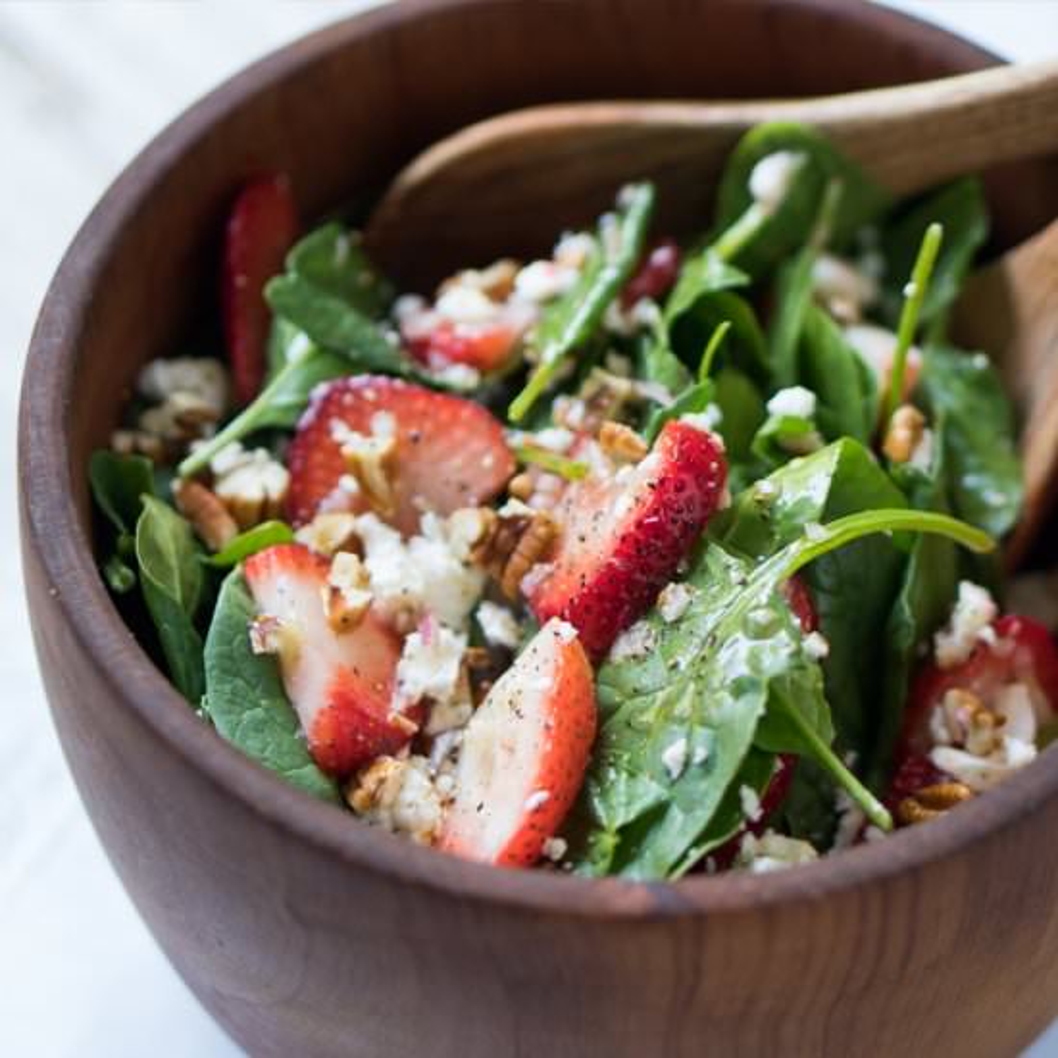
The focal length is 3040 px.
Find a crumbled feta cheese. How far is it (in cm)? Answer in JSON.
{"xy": [420, 570], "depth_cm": 46.8}
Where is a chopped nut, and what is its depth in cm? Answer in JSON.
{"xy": [372, 460], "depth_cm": 48.0}
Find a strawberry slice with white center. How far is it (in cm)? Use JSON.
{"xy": [524, 755], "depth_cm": 43.3}
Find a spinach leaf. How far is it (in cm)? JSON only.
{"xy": [914, 603], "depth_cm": 47.5}
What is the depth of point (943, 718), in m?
0.473
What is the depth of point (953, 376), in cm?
51.4
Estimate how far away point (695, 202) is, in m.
0.538
